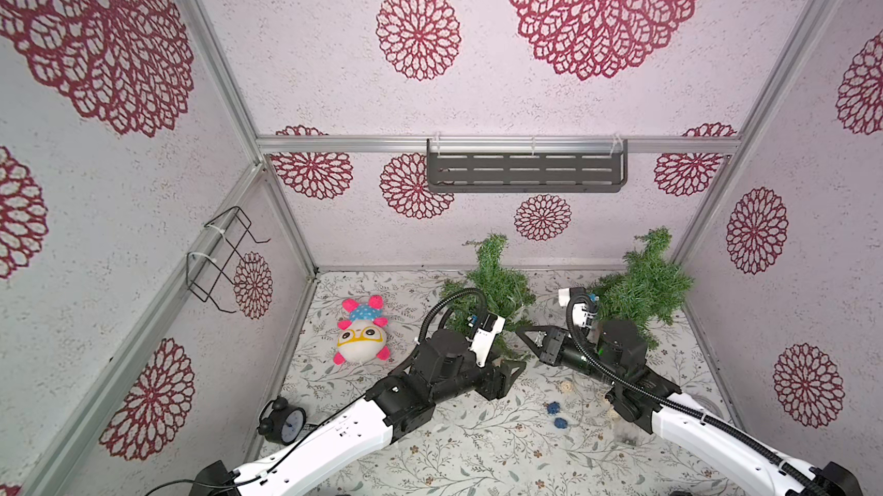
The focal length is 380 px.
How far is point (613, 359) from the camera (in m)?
0.600
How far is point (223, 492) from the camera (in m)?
0.453
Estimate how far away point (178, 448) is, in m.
0.729
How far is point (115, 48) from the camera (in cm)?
59.6
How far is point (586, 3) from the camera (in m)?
0.744
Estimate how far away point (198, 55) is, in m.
0.772
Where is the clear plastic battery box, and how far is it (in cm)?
(625, 434), 89.2 cm
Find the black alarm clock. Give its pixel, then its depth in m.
(281, 421), 0.838 m
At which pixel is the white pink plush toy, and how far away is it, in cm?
(362, 338), 97.5 cm
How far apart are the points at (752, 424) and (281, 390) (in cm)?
118.5
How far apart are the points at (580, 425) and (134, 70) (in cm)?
108.0
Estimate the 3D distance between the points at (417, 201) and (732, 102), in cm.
80.8
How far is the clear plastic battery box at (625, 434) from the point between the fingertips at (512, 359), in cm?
37.4
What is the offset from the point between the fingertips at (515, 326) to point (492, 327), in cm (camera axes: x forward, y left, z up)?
-8.7, 4.8, 0.3
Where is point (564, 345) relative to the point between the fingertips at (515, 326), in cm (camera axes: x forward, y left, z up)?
-6.6, -7.9, -2.9
